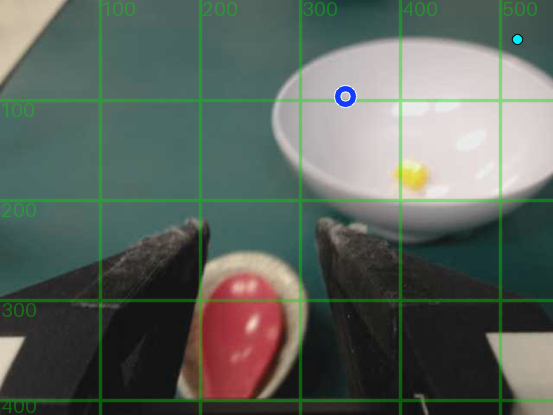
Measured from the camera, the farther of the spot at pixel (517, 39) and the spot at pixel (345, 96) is the spot at pixel (517, 39).
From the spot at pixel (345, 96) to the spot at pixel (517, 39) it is 8.7 inches.
